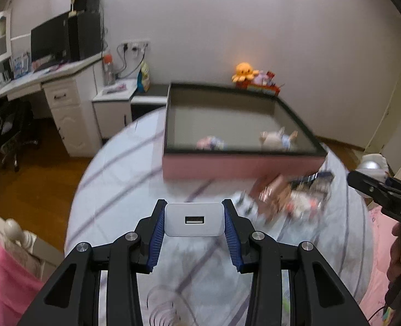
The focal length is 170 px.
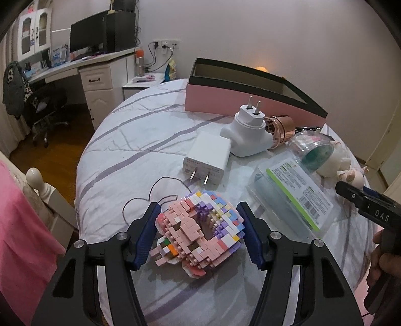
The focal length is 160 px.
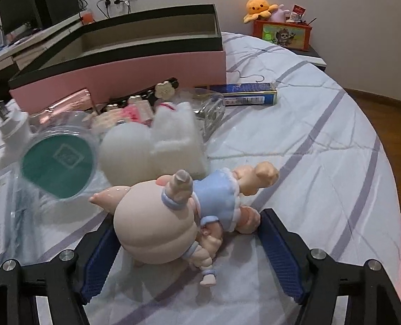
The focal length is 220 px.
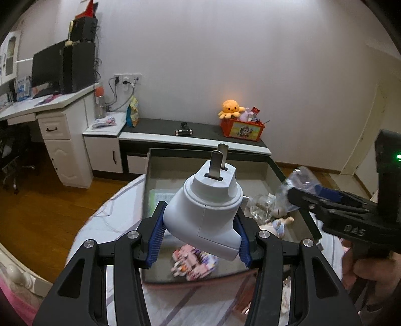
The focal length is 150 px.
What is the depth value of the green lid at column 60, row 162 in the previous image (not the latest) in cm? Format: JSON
{"estimate_cm": 11.9}

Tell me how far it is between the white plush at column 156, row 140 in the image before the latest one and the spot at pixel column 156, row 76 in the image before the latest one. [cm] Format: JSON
{"estimate_cm": 10.9}

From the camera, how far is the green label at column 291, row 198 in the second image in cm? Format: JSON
{"estimate_cm": 10.8}

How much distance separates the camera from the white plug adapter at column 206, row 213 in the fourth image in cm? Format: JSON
{"estimate_cm": 8.2}

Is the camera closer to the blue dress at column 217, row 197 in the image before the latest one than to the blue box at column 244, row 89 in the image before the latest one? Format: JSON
{"estimate": true}

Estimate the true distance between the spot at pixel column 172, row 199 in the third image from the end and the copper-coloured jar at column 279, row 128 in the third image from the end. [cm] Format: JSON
{"estimate_cm": 15.5}

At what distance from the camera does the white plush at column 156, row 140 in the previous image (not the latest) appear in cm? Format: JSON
{"estimate_cm": 11.8}

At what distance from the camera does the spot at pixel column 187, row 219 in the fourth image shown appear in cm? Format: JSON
{"estimate_cm": 8.9}

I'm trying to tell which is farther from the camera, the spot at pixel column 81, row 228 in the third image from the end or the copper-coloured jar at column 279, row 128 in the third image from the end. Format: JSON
{"estimate": "copper-coloured jar at column 279, row 128 in the third image from the end"}

